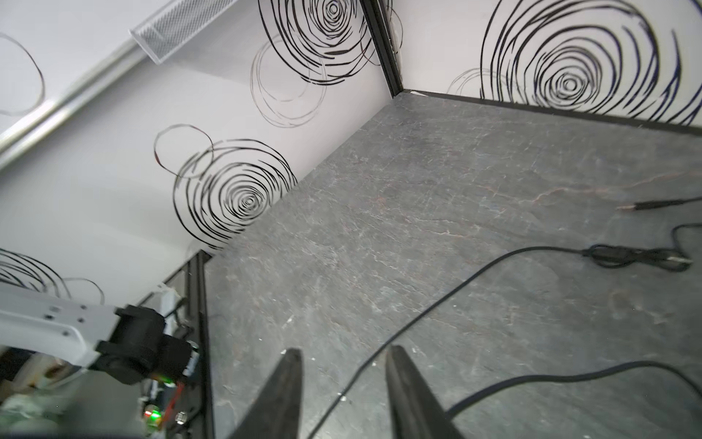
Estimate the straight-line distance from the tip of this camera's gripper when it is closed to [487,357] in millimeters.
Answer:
244

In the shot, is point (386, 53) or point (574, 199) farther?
point (386, 53)

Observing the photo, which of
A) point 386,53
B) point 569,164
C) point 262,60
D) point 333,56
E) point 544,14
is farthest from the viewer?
point 386,53

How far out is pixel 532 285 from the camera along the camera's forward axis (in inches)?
11.00

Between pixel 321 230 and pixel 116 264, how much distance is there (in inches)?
21.24

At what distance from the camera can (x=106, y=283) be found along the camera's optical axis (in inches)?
24.52

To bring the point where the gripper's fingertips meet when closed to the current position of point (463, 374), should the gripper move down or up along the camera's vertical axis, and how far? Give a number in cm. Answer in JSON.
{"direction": "down", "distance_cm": 10.5}

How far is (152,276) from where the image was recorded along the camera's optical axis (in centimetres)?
66.6

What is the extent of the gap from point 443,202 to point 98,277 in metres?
0.81

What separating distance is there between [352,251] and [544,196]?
0.29m

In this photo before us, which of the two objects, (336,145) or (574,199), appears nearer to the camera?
(574,199)

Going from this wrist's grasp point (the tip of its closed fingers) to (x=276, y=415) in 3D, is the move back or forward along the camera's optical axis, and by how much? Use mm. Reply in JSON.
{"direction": "back", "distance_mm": 32}

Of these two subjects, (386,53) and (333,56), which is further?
(386,53)

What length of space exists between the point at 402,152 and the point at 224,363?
0.51 m

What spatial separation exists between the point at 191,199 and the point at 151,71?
0.888ft

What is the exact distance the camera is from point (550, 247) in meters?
0.29

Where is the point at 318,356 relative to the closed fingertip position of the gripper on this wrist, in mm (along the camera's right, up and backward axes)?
(-34, -134, -254)

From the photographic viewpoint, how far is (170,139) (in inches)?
22.02

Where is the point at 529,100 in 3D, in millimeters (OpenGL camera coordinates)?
(360, 211, -471)

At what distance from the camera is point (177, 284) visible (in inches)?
25.27

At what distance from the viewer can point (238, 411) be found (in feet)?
1.17

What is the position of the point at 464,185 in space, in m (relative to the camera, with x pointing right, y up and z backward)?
(0.201, 0.051, -0.407)

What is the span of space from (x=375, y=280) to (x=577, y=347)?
0.23 metres

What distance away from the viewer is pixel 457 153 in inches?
17.98

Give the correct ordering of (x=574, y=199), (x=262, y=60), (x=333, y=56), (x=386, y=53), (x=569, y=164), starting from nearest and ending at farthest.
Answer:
(x=574, y=199), (x=569, y=164), (x=262, y=60), (x=333, y=56), (x=386, y=53)

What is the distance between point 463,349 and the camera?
0.27 m

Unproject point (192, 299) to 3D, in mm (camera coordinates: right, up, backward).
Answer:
(-345, -176, -564)
